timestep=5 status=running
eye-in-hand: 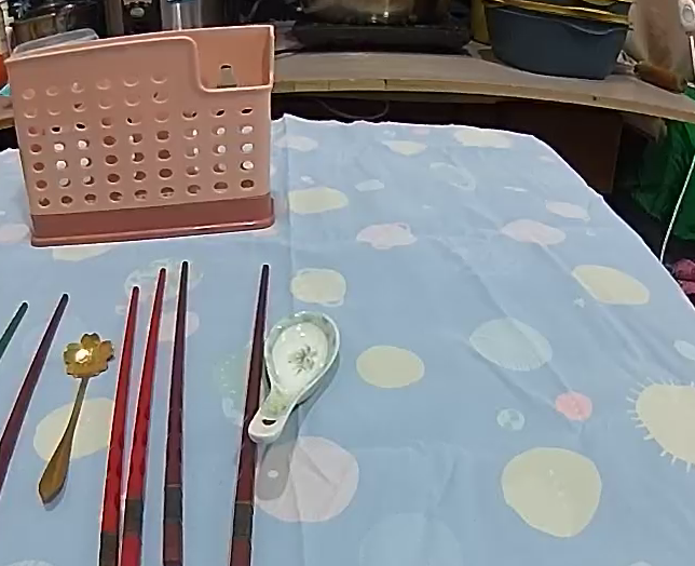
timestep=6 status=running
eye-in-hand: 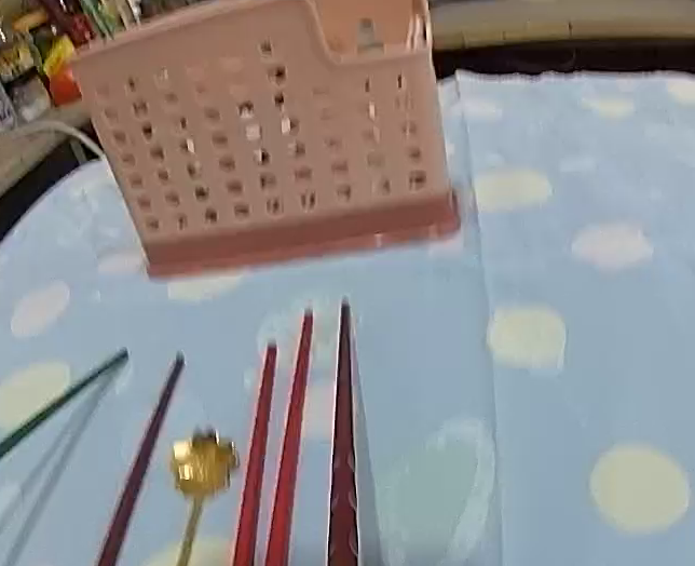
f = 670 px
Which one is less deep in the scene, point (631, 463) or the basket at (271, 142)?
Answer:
point (631, 463)
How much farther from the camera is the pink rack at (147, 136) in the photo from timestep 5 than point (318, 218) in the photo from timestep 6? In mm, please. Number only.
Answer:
85
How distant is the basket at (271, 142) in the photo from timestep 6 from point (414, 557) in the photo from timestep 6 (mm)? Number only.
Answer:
223
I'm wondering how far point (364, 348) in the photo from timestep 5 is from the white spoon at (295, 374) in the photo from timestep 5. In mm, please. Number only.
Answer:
42
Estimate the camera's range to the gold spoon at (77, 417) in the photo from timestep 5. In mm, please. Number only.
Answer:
306
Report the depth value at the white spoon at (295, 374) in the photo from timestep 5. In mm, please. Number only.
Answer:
331
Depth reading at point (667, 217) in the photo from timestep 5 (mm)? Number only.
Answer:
1031
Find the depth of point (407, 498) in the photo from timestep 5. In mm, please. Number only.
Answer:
261
